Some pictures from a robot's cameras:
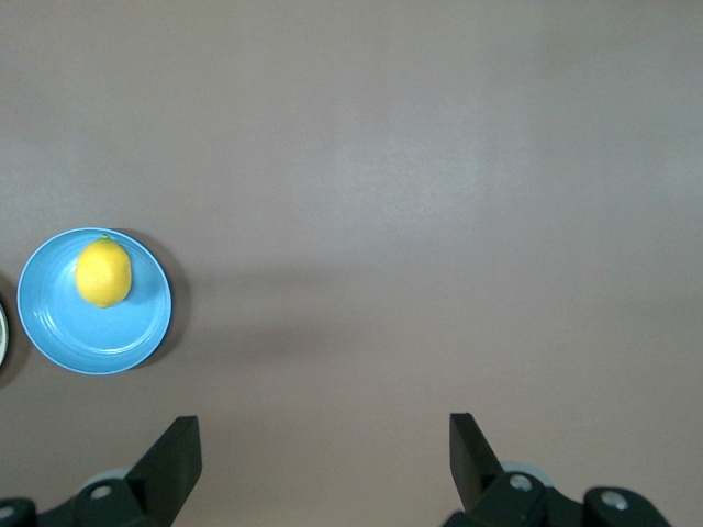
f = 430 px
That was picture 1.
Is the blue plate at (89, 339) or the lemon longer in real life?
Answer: The blue plate.
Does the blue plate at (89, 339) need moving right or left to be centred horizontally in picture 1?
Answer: Right.
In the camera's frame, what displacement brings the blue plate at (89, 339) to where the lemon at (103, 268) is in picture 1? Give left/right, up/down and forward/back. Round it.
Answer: Right 2 inches; up 4 inches; back 2 inches.
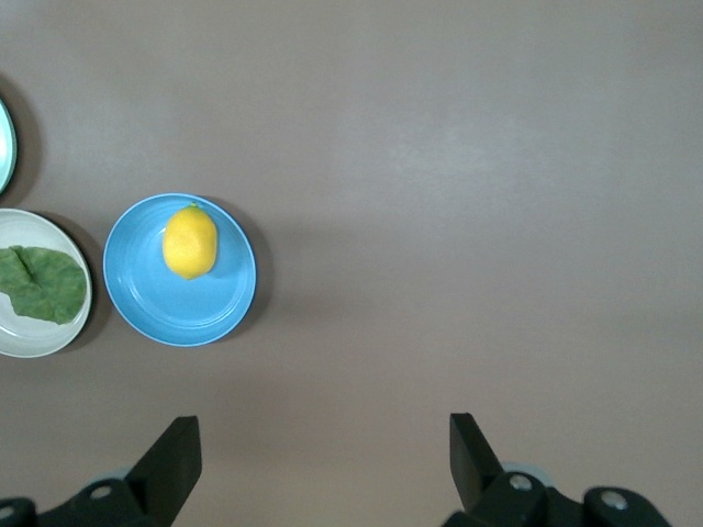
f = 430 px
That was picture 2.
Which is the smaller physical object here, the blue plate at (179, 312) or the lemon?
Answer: The lemon.
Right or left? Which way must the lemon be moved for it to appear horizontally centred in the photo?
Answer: Right.
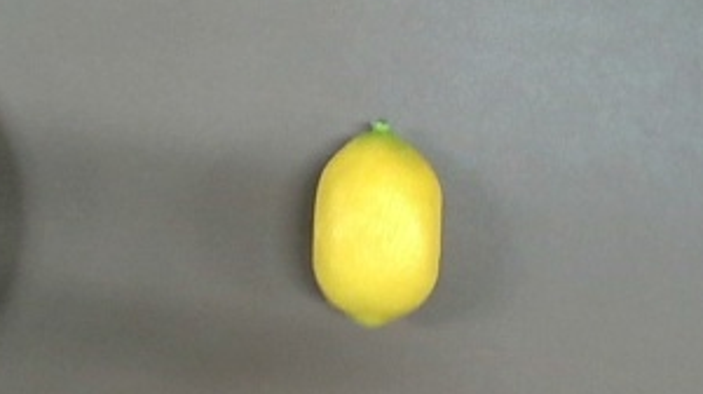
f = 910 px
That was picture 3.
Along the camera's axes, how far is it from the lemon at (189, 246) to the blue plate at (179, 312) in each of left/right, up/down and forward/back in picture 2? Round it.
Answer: Left 2 inches; down 3 inches; forward 3 inches.
